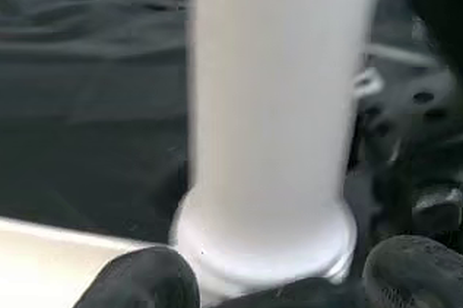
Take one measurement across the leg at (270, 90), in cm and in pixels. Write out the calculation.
True size ≈ 4.2 cm
Edge pixels: (190, 85), (352, 96)
Apparent size = sqrt((352 - 190)^2 + (96 - 85)^2) = 162 px
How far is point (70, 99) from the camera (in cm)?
37.9
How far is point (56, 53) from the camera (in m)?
0.437
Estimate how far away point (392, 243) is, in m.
0.097
